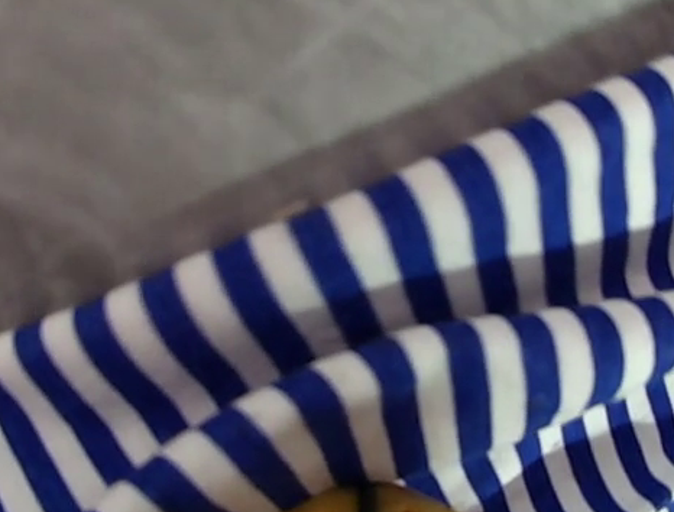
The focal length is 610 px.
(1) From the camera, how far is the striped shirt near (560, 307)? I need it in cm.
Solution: 7.8
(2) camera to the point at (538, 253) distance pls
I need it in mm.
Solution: 74
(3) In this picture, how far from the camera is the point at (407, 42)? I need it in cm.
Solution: 6.6
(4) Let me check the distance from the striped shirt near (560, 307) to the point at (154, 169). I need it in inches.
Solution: 2.2
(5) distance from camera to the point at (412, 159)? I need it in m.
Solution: 0.072
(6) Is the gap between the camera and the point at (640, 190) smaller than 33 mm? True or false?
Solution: false
